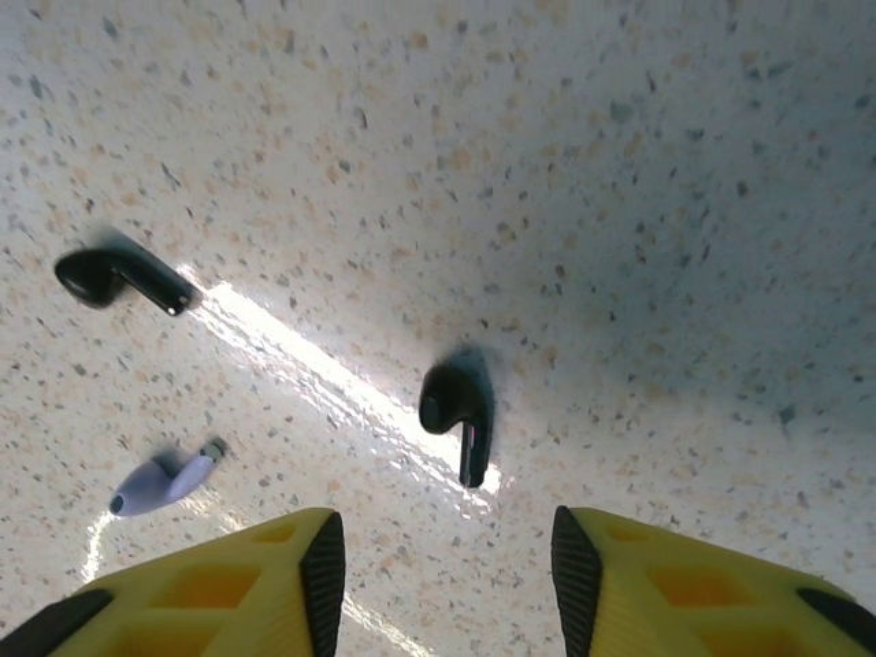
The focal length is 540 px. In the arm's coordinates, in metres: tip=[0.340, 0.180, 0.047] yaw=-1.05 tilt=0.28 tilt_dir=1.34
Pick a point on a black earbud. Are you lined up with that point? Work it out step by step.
Black earbud: at (459, 404)
Where the gripper would land: (476, 443)
Offset right in the picture ≈ -0.004 m
Offset up in the picture ≈ 0.011 m
Picture right, in the arm's axes = (cos(yaw), sin(yaw)) = (cos(-1.05), sin(-1.05)) = (0.498, -0.867)
Picture up, in the arm's axes = (-sin(yaw), cos(yaw)) = (0.867, 0.498)
Move = offset right · picture right + offset up · picture up = -0.004 · (0.498, -0.867) + 0.011 · (0.867, 0.498) = (0.008, 0.009) m
New position = tip + move = (0.340, 0.180) + (0.008, 0.009) = (0.348, 0.189) m
Length of the move = √(0.008² + 0.009²) = 0.012 m
Lined up (within 0.02 m)? 0.012 < 0.02, so yes
